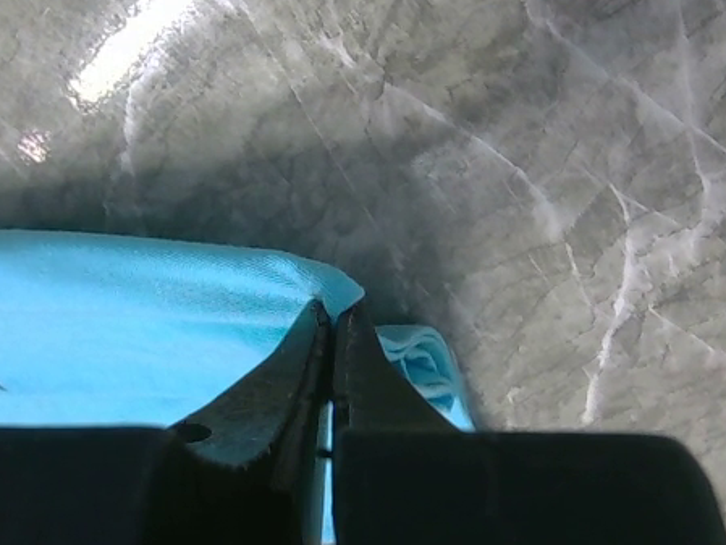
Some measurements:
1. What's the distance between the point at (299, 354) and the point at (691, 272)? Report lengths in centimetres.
The 3D distance between the point at (299, 354) and the point at (691, 272) comes to 12.6 cm.
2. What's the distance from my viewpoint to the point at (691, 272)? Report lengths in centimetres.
The camera sees the point at (691, 272) at a depth of 17.9 cm.
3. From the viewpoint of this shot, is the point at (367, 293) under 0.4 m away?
yes
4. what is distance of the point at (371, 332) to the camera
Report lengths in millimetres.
The range from the camera to the point at (371, 332) is 121 mm.
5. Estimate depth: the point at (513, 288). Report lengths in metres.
In this image, the depth of the point at (513, 288) is roughly 0.193 m.
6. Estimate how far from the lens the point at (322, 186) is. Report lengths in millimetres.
The point at (322, 186) appears at a camera distance of 180 mm.
